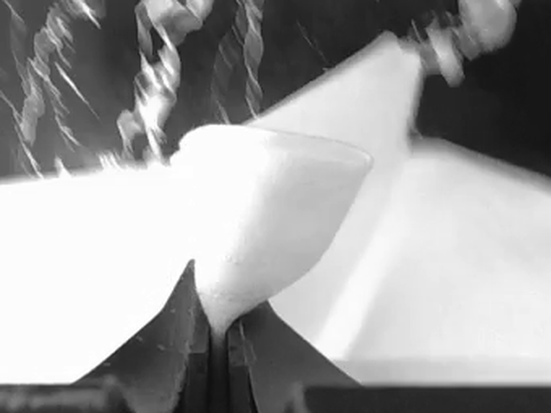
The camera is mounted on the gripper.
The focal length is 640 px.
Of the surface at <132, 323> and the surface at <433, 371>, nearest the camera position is the surface at <433, 371>.
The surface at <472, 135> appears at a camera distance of 9.1 inches.
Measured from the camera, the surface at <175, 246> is 11.5 inches away.
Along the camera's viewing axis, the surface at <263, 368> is 3.3 inches out.
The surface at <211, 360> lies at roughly 3.6 inches from the camera.
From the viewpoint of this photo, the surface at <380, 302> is 10.1 inches away.
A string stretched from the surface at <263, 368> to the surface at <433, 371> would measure 7.3 inches.
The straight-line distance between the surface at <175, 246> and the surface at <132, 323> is 1.9 inches.
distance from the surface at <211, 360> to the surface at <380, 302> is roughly 6.8 inches
